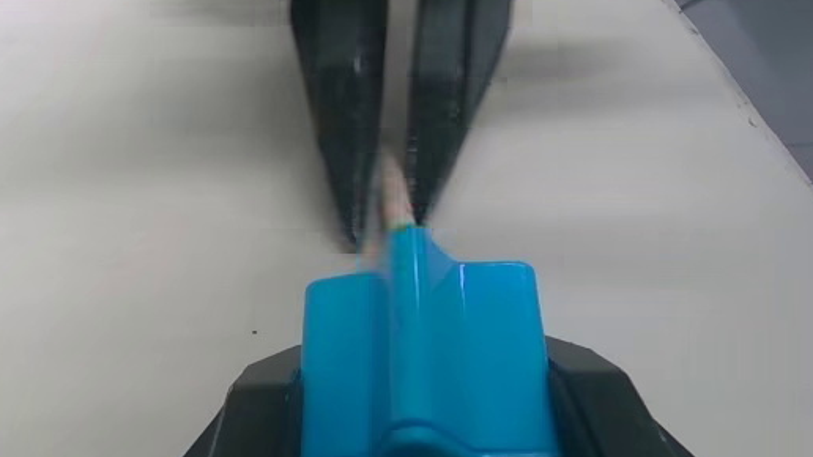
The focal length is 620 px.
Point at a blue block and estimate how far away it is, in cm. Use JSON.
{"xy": [424, 366], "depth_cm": 7.1}
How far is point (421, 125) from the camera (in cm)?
11.5
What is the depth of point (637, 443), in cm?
6.4
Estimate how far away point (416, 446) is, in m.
0.067
